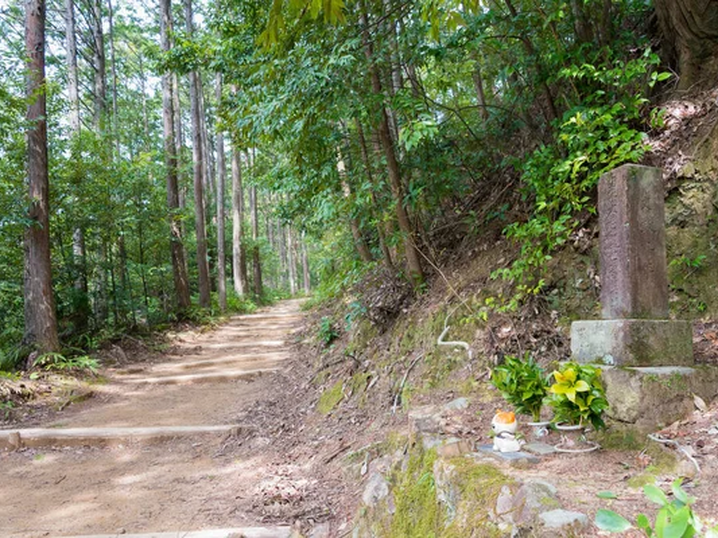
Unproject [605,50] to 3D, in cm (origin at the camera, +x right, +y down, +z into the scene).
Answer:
(203, -180, 378)

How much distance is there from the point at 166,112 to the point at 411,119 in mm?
11369

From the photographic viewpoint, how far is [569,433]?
2.50 metres

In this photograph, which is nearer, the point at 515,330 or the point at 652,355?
the point at 652,355

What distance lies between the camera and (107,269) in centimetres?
974

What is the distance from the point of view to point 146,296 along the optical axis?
1130 cm

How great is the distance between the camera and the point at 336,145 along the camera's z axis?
562 centimetres

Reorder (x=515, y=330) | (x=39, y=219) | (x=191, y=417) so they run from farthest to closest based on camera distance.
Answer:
(x=39, y=219)
(x=191, y=417)
(x=515, y=330)

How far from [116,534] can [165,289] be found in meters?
10.4

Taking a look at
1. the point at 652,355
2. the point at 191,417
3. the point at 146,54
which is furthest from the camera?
the point at 146,54

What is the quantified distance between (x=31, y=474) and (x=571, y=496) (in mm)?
5008

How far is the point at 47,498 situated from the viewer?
405 centimetres

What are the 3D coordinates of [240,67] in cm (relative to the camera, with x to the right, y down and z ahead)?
(-159, -271, 630)

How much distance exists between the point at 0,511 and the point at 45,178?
5566mm

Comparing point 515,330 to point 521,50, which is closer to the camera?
point 515,330

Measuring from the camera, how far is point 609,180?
2820mm

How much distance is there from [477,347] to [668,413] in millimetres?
1817

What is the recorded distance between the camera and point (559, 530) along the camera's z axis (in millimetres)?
1541

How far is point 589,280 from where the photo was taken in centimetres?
390

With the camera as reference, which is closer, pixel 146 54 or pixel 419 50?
pixel 419 50

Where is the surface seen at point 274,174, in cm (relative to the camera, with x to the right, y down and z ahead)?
(-115, -129, 633)

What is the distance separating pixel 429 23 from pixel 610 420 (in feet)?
12.6

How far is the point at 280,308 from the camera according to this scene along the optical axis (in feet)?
63.6
